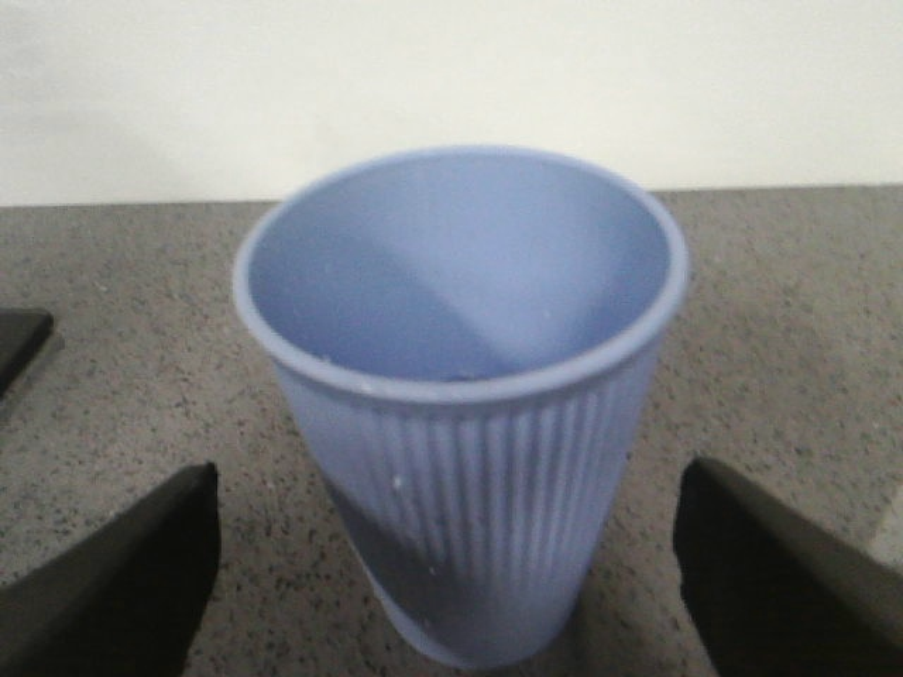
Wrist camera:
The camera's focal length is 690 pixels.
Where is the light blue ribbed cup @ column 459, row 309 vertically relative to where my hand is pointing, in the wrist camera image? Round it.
1cm up
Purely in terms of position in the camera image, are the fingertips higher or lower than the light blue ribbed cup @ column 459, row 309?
lower
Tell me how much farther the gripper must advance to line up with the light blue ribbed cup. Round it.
7cm
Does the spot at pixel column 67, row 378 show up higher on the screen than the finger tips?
yes
